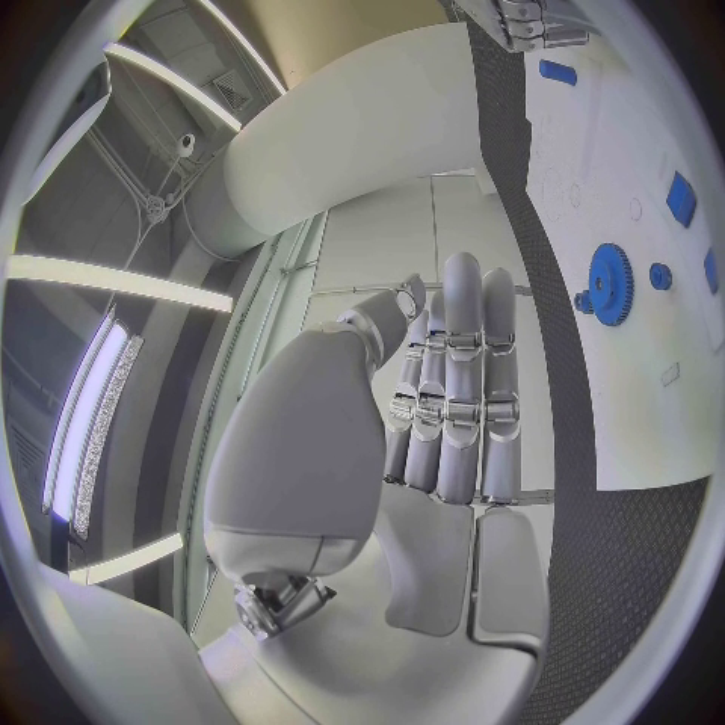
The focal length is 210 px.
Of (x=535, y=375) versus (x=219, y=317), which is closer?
(x=535, y=375)

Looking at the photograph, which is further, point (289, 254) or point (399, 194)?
point (289, 254)

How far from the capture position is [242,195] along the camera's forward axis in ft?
3.641

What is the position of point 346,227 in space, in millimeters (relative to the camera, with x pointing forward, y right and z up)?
(1454, -144, 853)

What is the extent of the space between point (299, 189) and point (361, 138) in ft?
1.575

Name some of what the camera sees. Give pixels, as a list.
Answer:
- gear (610,283)
- board (633,135)

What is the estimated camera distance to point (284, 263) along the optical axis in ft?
6.093

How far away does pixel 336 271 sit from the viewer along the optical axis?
1363 mm

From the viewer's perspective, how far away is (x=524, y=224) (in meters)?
0.281

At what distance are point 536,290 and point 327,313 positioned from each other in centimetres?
114.8

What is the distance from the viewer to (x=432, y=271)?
1.067m

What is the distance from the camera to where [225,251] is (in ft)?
4.970

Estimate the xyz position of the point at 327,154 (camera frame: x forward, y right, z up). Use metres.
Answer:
(0.894, -0.209, 0.921)

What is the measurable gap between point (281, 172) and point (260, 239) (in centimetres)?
56.6

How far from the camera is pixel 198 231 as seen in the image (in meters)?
1.312

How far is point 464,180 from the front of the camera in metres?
1.144

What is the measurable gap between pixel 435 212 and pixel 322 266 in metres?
0.850

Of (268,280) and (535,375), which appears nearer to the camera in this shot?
(535,375)
